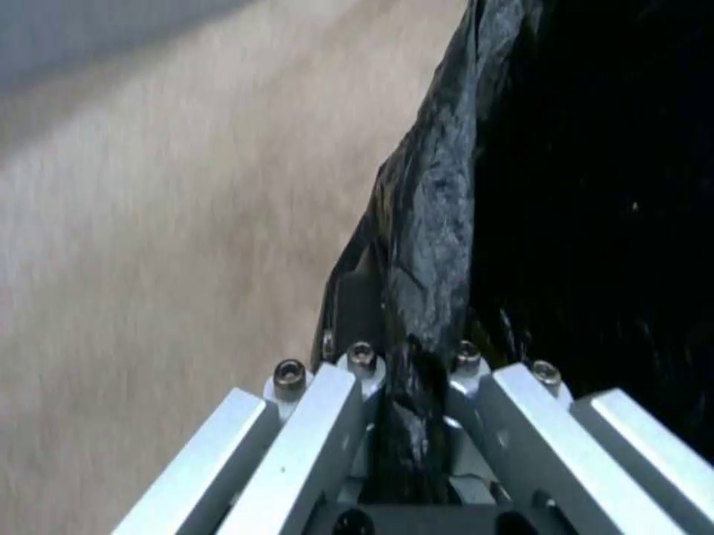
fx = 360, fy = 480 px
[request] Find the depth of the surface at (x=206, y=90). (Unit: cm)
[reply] roughly 46.4 centimeters
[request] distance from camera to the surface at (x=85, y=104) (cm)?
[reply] roughly 40.8 centimeters
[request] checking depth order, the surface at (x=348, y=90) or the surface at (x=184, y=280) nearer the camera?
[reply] the surface at (x=184, y=280)
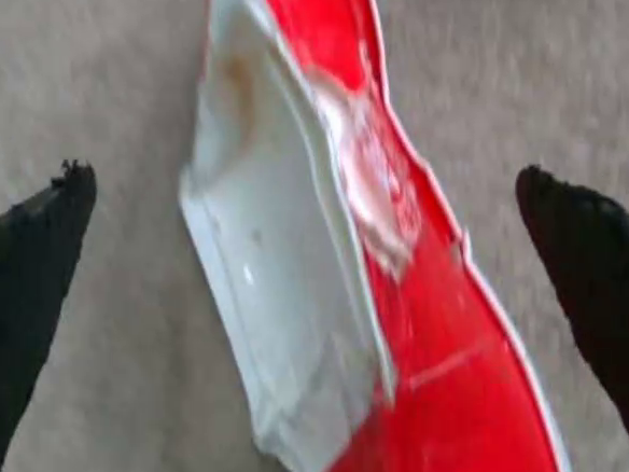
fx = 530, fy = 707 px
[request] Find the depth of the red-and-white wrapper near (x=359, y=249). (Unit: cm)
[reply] roughly 15.0 centimeters
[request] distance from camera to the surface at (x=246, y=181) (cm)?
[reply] roughly 17.7 centimeters
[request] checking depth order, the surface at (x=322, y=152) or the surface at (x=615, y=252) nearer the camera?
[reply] the surface at (x=615, y=252)
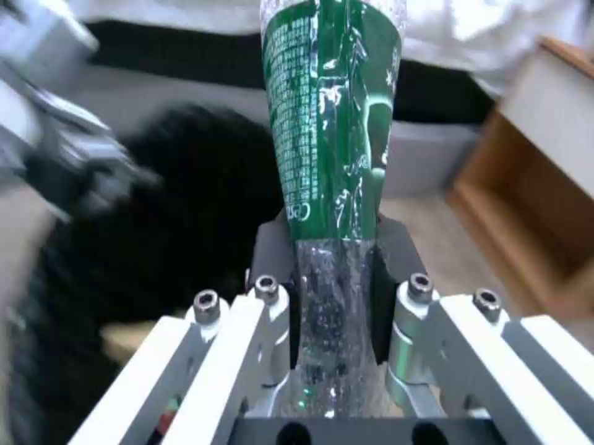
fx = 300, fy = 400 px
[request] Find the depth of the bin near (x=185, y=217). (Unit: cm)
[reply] roughly 29.7 centimeters
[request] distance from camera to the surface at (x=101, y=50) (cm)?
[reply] roughly 56.0 centimeters
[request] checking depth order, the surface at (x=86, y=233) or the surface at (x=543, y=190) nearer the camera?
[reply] the surface at (x=86, y=233)
